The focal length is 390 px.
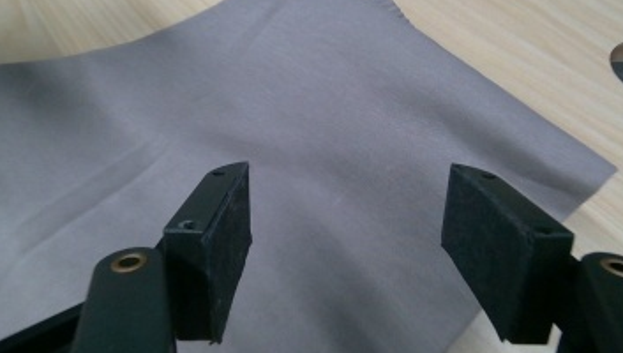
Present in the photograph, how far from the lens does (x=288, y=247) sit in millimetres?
173

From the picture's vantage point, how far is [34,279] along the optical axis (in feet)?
0.552

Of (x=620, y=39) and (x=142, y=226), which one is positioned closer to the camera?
(x=142, y=226)

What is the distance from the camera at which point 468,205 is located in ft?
0.300

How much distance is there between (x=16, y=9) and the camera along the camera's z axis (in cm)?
25.6

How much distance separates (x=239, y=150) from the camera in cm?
19.7

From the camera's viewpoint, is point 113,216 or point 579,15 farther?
point 579,15

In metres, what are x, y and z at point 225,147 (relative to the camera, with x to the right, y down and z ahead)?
(-0.045, -0.015, 0.198)

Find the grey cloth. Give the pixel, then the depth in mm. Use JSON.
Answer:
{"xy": [290, 101], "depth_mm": 211}

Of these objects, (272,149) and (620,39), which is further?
(620,39)

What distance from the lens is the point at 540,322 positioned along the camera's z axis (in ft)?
0.240

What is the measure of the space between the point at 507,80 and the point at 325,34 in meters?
0.109

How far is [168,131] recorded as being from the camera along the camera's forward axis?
0.671 ft

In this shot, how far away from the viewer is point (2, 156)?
0.200m

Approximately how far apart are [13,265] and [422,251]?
0.599 feet

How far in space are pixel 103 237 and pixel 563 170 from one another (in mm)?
216

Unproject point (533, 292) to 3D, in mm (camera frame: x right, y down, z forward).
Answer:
(41, 21, 71)

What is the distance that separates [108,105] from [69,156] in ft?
0.117
